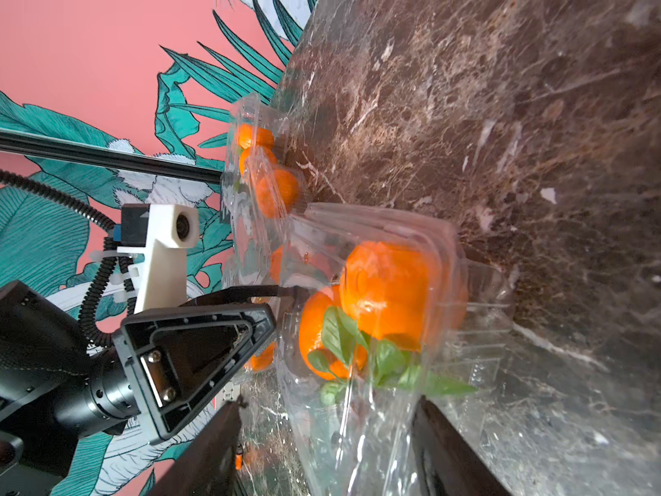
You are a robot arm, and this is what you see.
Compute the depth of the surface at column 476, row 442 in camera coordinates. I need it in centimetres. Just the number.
15.5
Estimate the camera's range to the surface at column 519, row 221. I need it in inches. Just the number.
5.7
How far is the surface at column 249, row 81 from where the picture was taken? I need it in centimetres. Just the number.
52.8
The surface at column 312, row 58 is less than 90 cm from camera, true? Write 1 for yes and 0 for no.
1
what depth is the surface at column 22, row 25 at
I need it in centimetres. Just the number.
40.9
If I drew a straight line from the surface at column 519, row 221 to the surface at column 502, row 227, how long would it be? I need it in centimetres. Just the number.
0.9
